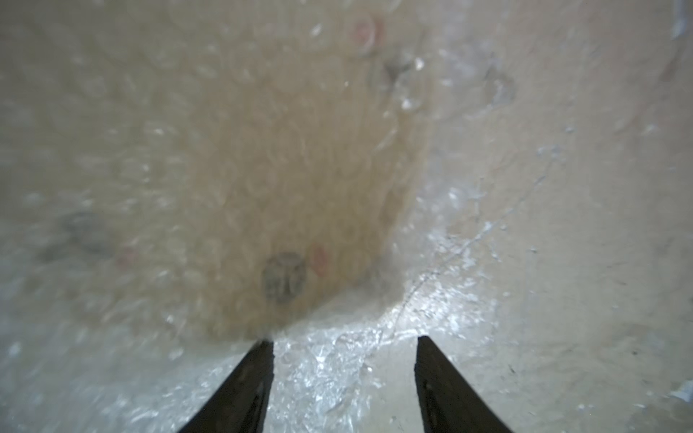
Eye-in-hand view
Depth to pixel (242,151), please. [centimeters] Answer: 8.7 cm
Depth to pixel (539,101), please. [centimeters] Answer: 9.4 cm
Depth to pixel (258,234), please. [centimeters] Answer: 9.6 cm
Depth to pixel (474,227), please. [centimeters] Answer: 10.5 cm
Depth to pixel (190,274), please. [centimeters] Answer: 9.7 cm
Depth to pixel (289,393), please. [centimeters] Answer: 11.8 cm
